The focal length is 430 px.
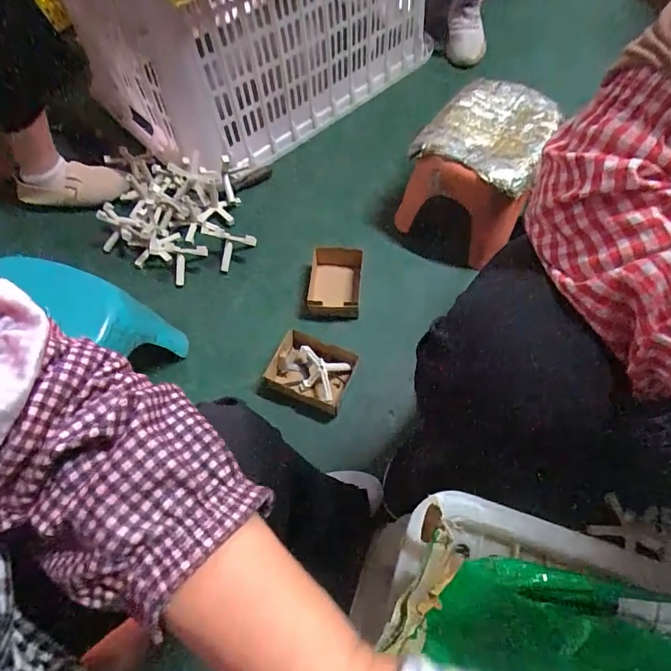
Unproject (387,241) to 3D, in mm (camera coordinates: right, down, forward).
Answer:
(116, -210, 969)

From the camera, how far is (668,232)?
0.821ft

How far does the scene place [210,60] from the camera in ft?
2.78

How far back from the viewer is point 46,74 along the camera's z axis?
94.0 cm

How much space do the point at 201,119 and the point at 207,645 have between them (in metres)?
0.92

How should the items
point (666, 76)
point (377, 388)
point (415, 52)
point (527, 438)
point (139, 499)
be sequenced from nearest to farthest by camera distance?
point (139, 499) < point (666, 76) < point (527, 438) < point (377, 388) < point (415, 52)

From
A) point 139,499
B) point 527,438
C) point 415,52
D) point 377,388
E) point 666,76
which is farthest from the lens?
point 415,52

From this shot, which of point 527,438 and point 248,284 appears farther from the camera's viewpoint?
point 248,284

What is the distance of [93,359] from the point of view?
0.24m

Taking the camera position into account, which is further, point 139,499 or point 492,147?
point 492,147

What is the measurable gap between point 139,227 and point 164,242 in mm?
61

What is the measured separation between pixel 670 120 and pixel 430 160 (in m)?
0.58

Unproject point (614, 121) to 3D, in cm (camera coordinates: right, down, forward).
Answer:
(17.1, -13.1, 26.6)

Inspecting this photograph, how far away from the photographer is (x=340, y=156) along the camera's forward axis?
1052mm

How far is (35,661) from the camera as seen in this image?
0.32 meters

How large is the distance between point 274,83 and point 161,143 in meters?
0.31

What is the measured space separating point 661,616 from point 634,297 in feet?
0.58

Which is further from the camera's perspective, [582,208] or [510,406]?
[510,406]

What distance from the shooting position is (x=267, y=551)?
0.20 m

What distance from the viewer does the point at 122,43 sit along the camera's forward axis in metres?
0.86

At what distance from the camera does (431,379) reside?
699 millimetres

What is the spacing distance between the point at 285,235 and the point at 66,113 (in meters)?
0.55

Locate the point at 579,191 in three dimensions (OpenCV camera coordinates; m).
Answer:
(0.153, -0.091, 0.273)
